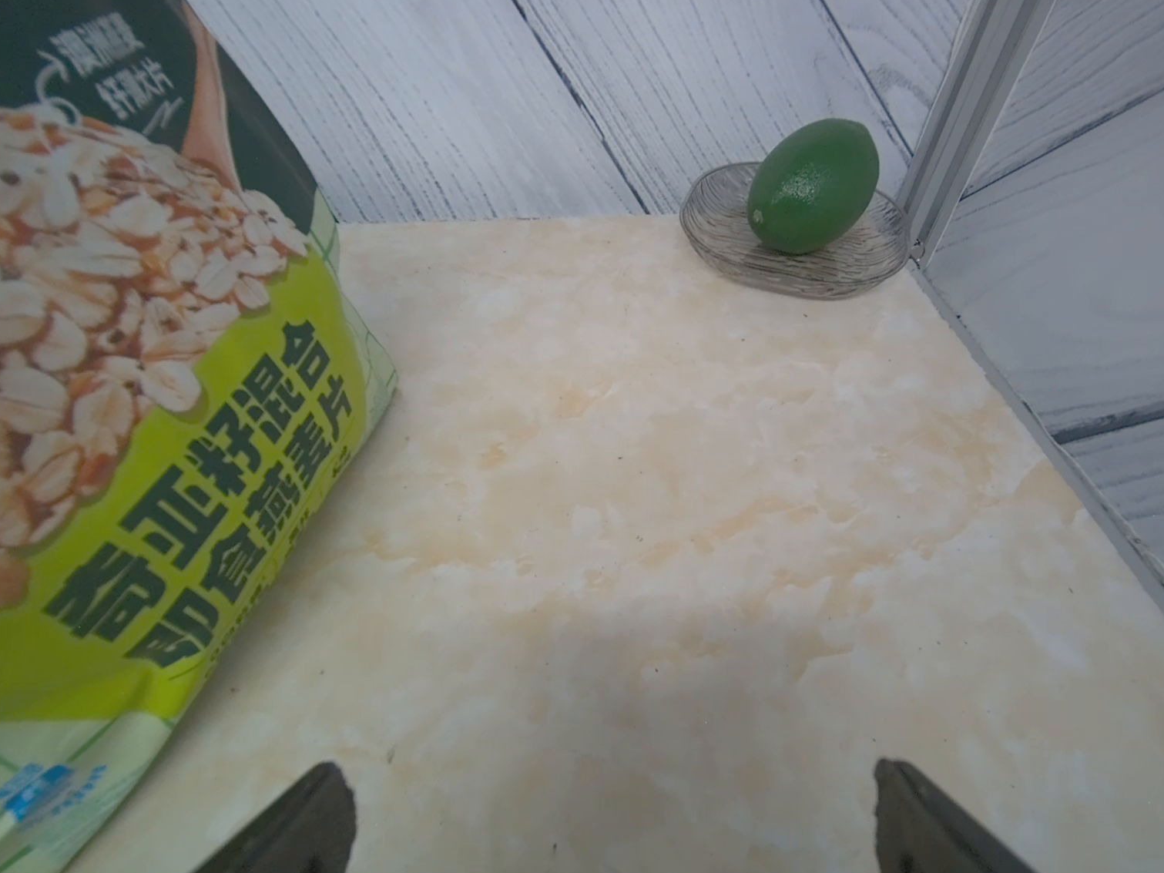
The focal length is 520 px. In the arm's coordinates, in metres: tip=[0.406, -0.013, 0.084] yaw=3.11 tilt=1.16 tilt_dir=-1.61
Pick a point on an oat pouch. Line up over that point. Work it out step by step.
Oat pouch: at (144, 374)
Where the gripper would land: (617, 828)
Error right in the picture ≈ -0.121 m
Error up in the picture ≈ 0.076 m
Picture right, in the arm's axes = (cos(yaw), sin(yaw)) = (cos(3.11), sin(3.11)) = (-1.000, 0.032)
Picture up, in the arm's axes = (-sin(yaw), cos(yaw)) = (-0.032, -1.000)
Move = error right × picture right + error up × picture up = -0.121 × (-1.000, 0.032) + 0.076 × (-0.032, -1.000) = (0.119, -0.080) m
Target = tip + move = (0.406, -0.013) + (0.119, -0.080) = (0.525, -0.093) m
Length of the move = √(0.119² + (-0.080)²) = 0.143 m
Already lined up (within 0.02 m)? 0.143 ≥ 0.02, so no
